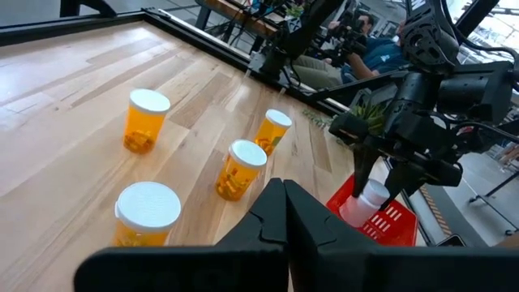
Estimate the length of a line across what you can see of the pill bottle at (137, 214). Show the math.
Real span ≈ 4.3 cm
Endpoints: (115, 214), (178, 214)
Span in pixels = 178 - 115 = 63 px
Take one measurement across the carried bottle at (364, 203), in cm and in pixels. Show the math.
Real span ≈ 3.2 cm
Endpoints: (358, 197), (374, 213)
Span in pixels = sqrt((374 - 358)^2 + (213 - 197)^2) = 23 px
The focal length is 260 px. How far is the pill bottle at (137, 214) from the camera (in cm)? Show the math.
Depth = focal length * real span / span in pixels = 260 * 4.3 / 63 = 17.7 cm
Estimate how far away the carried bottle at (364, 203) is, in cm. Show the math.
Depth = focal length * real span / span in pixels = 260 * 3.2 / 23 = 36.2 cm
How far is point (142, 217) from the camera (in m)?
0.184
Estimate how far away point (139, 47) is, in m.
0.563
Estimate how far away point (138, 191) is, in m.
0.200
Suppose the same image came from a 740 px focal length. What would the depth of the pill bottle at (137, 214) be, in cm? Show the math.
Depth = focal length * real span / span in pixels = 740 * 4.3 / 63 = 50.5 cm
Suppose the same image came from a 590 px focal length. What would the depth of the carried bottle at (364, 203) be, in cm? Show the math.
Depth = focal length * real span / span in pixels = 590 * 3.2 / 23 = 82.1 cm
